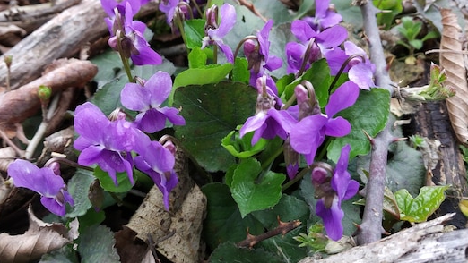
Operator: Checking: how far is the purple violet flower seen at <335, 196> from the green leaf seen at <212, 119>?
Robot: 44 mm
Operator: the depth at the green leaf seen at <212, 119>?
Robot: 173 mm
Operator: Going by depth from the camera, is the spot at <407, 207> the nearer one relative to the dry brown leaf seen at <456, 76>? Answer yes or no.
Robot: yes
